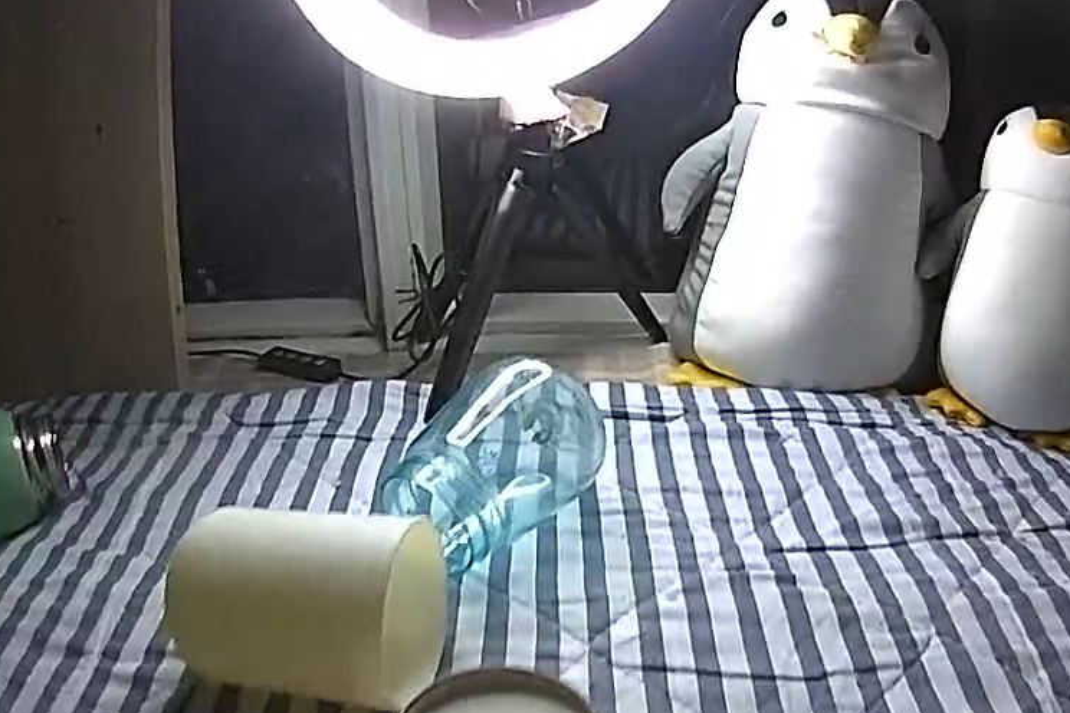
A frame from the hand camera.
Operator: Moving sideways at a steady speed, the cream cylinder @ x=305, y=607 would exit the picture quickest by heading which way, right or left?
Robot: left
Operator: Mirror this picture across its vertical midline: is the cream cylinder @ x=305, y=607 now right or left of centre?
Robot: right
